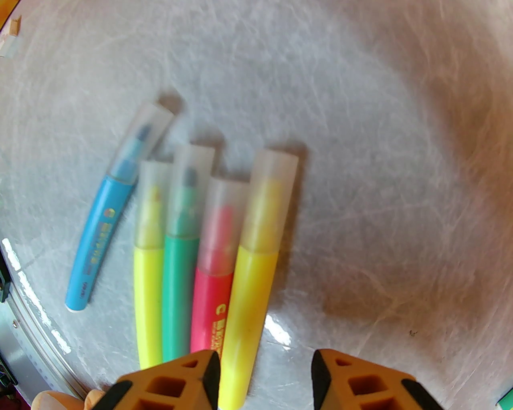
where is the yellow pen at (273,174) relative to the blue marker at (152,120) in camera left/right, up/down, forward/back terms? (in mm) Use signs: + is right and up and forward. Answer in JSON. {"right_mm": 50, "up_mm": -26, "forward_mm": -6}
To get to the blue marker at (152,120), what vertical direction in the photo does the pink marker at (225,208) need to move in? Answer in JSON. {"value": "up"}
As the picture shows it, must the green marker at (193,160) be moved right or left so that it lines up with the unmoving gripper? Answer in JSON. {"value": "right"}
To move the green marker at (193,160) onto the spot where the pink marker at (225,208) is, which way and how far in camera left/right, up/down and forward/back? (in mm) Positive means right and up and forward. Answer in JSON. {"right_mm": 14, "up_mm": -19, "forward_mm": -3}
